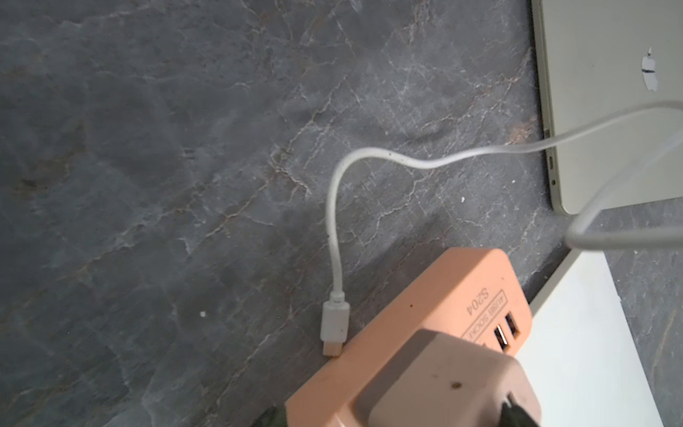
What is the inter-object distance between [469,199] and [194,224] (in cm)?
13.9

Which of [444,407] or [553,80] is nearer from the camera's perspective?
[444,407]

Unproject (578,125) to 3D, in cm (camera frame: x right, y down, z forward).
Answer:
(16.6, -5.7, 22.5)

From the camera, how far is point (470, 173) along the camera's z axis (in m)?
0.195

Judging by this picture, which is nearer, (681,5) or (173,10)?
(173,10)

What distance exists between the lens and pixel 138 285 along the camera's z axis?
125 mm

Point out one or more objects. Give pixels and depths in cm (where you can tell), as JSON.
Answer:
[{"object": "beige adapter", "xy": [434, 423], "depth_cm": 9.3}, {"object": "orange power strip", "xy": [456, 285], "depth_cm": 14.7}, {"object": "white cable", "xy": [434, 161]}, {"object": "table", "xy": [110, 124], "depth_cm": 12.6}]

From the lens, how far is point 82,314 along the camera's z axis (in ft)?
0.391

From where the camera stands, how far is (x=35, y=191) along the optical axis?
11.7 cm

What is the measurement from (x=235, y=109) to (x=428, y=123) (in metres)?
0.096

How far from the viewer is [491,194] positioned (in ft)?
0.661

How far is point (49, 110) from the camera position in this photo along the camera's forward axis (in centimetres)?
12.0

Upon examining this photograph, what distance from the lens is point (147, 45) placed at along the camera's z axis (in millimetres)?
132

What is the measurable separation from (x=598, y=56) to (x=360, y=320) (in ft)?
0.835

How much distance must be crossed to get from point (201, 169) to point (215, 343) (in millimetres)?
59

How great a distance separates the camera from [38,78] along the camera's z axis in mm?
119

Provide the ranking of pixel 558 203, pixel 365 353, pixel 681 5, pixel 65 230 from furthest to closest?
1. pixel 681 5
2. pixel 558 203
3. pixel 365 353
4. pixel 65 230

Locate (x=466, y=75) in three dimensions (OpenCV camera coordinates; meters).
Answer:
(0.074, -0.075, 0.198)
